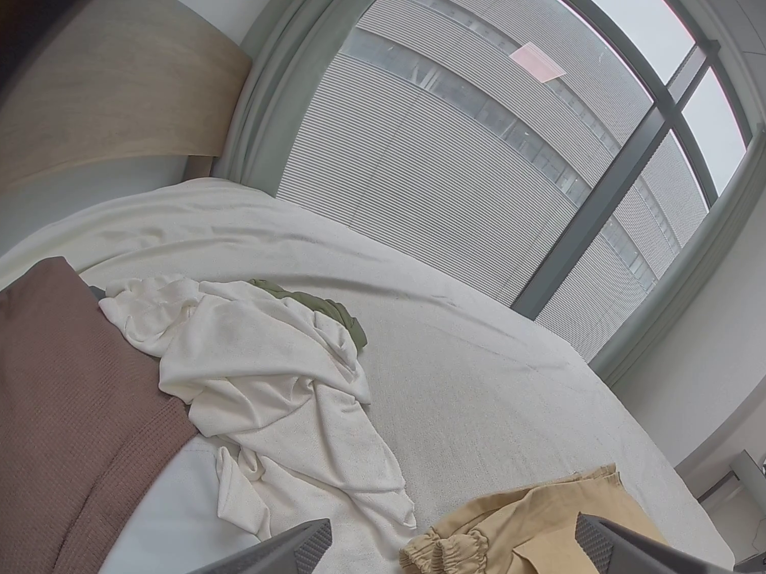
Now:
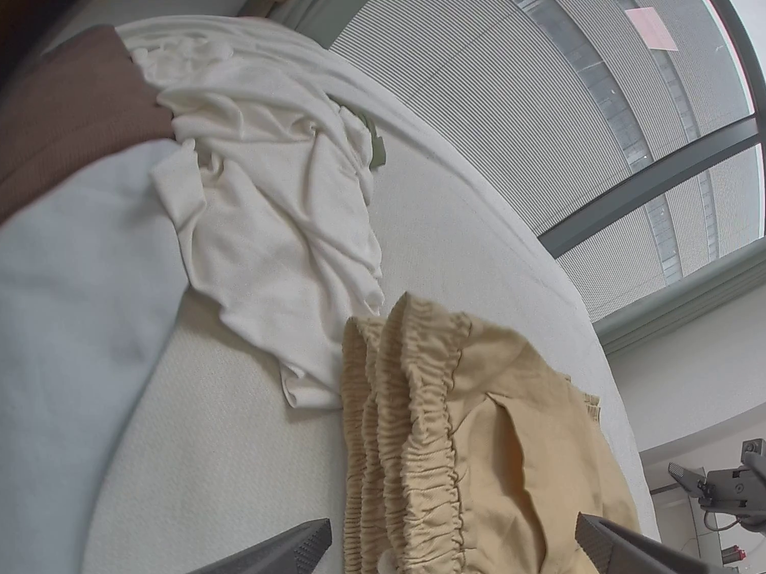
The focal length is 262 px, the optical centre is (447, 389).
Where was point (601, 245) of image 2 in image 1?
[571, 289]
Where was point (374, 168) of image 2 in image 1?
[360, 355]
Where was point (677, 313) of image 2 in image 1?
[664, 317]
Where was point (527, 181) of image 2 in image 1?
[486, 259]
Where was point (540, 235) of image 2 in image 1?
[516, 301]
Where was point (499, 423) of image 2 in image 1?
[527, 572]
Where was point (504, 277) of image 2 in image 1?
[498, 391]
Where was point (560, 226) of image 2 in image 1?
[531, 282]
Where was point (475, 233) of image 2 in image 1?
[461, 360]
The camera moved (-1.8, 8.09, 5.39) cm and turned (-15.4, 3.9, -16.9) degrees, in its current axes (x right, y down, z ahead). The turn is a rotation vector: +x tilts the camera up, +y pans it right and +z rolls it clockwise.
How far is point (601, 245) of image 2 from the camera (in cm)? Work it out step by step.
Same point in image 1: (571, 289)
Lens distortion: too large to triangulate
Depth: about 117.5 cm
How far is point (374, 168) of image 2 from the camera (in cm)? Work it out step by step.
Same point in image 1: (360, 355)
Lens distortion: too large to triangulate
Depth: about 23.3 cm
